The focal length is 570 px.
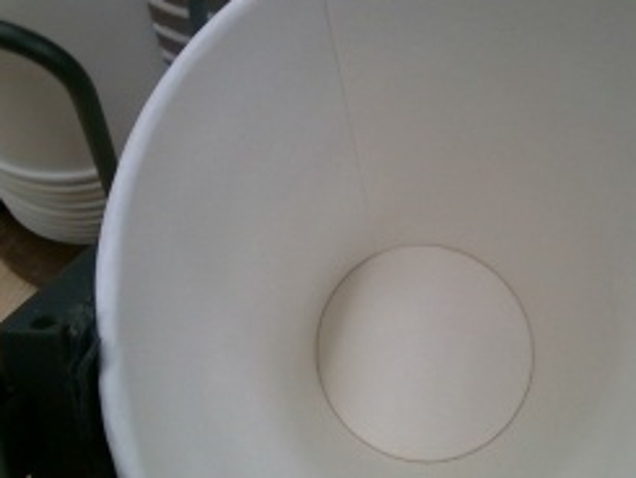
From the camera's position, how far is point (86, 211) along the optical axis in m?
0.215

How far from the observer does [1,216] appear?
23.9cm

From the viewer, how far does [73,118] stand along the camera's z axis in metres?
0.181

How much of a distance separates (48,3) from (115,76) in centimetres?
3.3

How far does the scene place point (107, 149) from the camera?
0.166m

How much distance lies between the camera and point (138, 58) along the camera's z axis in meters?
0.186

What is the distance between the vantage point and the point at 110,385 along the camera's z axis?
0.069 metres

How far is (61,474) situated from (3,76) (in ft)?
0.445

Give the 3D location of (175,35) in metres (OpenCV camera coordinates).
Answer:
(-0.062, -0.090, 0.254)

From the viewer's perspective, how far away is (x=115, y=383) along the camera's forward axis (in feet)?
0.227

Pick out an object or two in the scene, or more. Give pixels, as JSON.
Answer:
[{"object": "cup", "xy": [424, 352]}]

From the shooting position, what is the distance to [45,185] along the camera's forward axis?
0.201 metres

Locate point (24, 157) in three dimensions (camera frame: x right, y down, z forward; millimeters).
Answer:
(-95, -27, 192)
